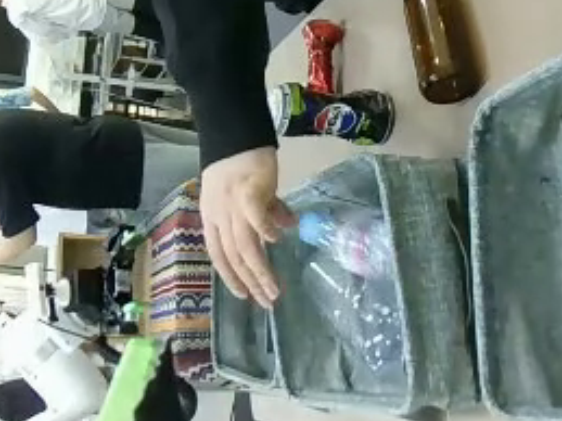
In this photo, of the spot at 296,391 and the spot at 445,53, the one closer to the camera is the spot at 445,53.
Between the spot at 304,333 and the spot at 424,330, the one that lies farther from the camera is the spot at 304,333.
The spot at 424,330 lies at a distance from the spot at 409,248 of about 2.6 inches.
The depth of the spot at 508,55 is 25.2 inches.
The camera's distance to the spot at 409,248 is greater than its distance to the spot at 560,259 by 3.2 inches.
